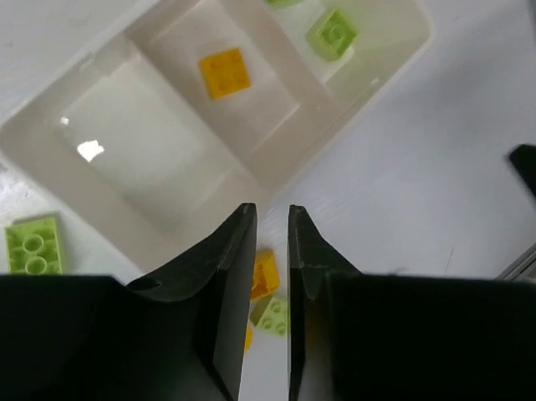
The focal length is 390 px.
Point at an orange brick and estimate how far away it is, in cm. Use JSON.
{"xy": [225, 72], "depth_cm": 29.7}
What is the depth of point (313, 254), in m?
0.093
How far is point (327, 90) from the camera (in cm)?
33.3
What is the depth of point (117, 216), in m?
0.261
